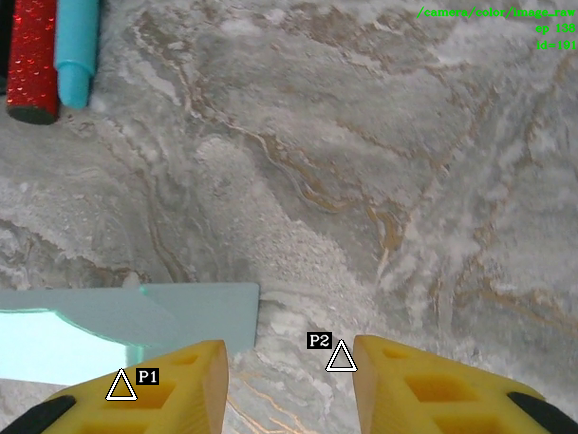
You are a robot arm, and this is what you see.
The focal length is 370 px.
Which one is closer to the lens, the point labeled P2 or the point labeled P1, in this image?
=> The point labeled P1 sits closer.
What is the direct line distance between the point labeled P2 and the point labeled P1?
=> About 168 millimeters apart.
